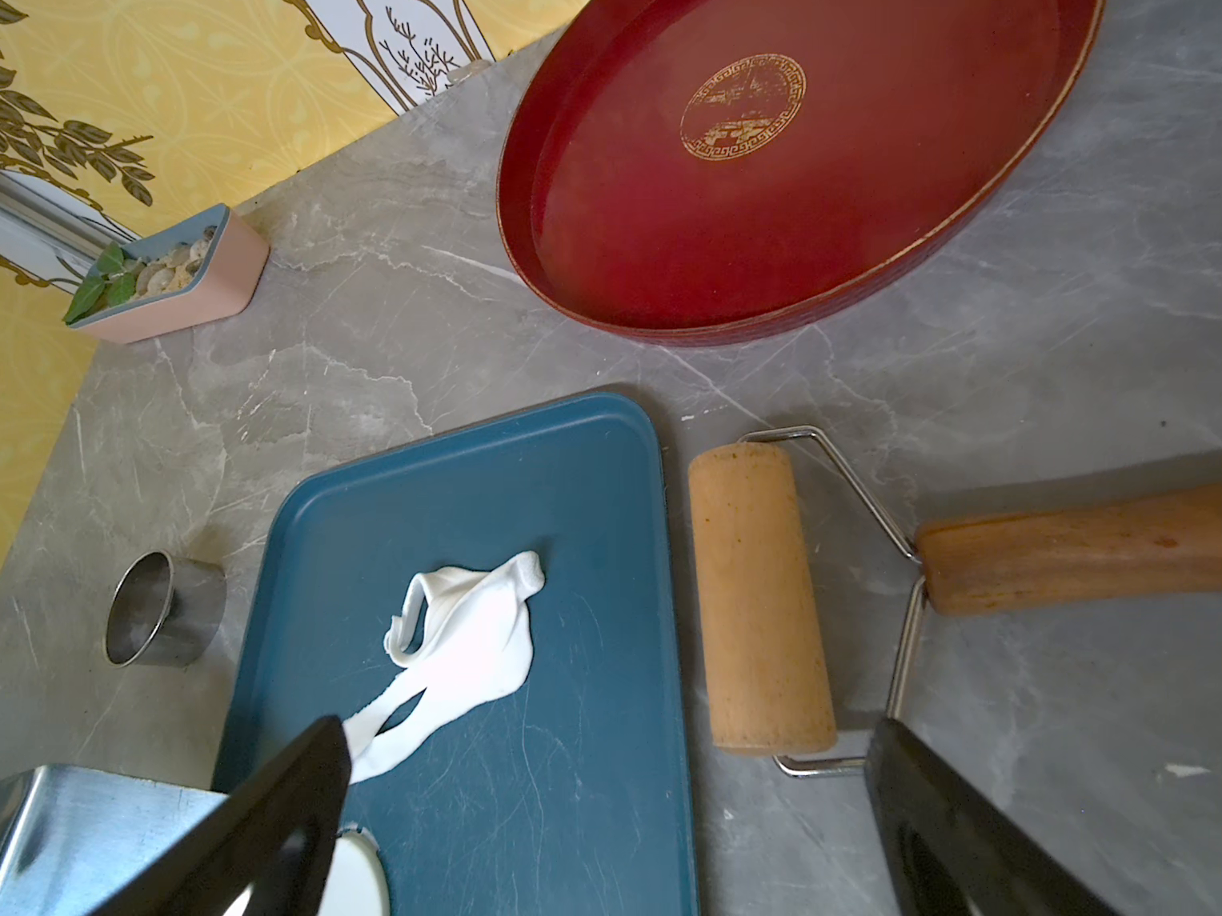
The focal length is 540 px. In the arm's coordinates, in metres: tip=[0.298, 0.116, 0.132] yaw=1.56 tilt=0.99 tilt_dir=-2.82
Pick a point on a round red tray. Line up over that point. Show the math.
Round red tray: pixel (770, 121)
Where the gripper would land: (730, 736)
Error right in the image ≈ 0.043 m
Error up in the image ≈ 0.276 m
Image right, in the arm's axes = (cos(yaw), sin(yaw)) = (cos(1.56), sin(1.56)) = (0.011, 1.000)
Image up, in the arm's axes = (-sin(yaw), cos(yaw)) = (-1.000, 0.011)
Move = error right × image right + error up × image up = 0.043 × (0.011, 1.000) + 0.276 × (-1.000, 0.011) = (-0.276, 0.046) m
New position = tip + move = (0.298, 0.116) + (-0.276, 0.046) = (0.022, 0.162) m
Length of the move = √((-0.276)² + 0.046²) = 0.280 m
Lined up before the move (within 0.02 m)? 0.280 ≥ 0.02, so no
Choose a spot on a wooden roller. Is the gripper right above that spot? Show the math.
Wooden roller: pixel (1069, 544)
Where the gripper would land: (730, 736)
Error right in the image ≈ 0.100 m
Error up in the image ≈ 0.047 m
Image right, in the arm's axes = (cos(yaw), sin(yaw)) = (cos(1.56), sin(1.56)) = (0.011, 1.000)
Image up, in the arm's axes = (-sin(yaw), cos(yaw)) = (-1.000, 0.011)
Move = error right × image right + error up × image up = 0.100 × (0.011, 1.000) + 0.047 × (-1.000, 0.011) = (-0.046, 0.101) m
New position = tip + move = (0.298, 0.116) + (-0.046, 0.101) = (0.252, 0.217) m
Length of the move = √((-0.046)² + 0.101²) = 0.111 m
Lined up (within 0.02 m)? 0.111 ≥ 0.02, so no
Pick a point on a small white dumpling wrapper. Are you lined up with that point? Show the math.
Small white dumpling wrapper: pixel (471, 661)
Where the gripper would land: (730, 736)
Error right in the image ≈ -0.123 m
Error up in the image ≈ 0.026 m
Image right, in the arm's axes = (cos(yaw), sin(yaw)) = (cos(1.56), sin(1.56)) = (0.011, 1.000)
Image up, in the arm's axes = (-sin(yaw), cos(yaw)) = (-1.000, 0.011)
Move = error right × image right + error up × image up = -0.123 × (0.011, 1.000) + 0.026 × (-1.000, 0.011) = (-0.027, -0.123) m
New position = tip + move = (0.298, 0.116) + (-0.027, -0.123) = (0.271, -0.007) m
Length of the move = √((-0.027)² + (-0.123)²) = 0.126 m
Lined up (within 0.02 m)? 0.126 ≥ 0.02, so no
